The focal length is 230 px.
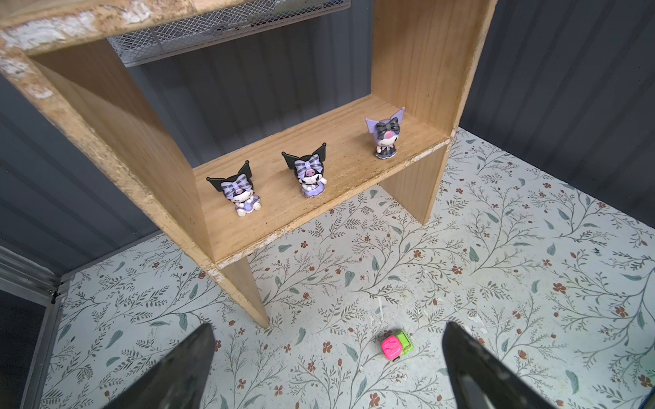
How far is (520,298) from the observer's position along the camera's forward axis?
0.401m

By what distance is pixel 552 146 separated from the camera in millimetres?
578

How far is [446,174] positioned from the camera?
60.6 cm

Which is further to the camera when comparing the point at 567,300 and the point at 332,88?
the point at 332,88

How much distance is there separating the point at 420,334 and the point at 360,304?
0.357 ft

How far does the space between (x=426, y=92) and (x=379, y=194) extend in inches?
10.63

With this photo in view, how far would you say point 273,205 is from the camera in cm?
30.9

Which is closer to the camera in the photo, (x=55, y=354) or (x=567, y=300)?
(x=567, y=300)

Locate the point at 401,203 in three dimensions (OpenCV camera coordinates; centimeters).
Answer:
(17.8, -0.2, 55.6)

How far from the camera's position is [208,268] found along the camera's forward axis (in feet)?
0.858

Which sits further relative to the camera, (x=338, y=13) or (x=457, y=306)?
(x=338, y=13)

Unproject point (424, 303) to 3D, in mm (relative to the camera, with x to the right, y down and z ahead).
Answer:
(173, 167, 413)

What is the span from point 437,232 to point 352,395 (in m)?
0.332

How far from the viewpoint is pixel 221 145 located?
0.580m

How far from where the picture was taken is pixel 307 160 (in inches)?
10.66

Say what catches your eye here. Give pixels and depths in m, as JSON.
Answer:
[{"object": "pink-topped car", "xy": [396, 345], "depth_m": 0.349}]

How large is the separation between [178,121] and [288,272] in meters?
0.391

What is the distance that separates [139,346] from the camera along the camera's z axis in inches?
16.60
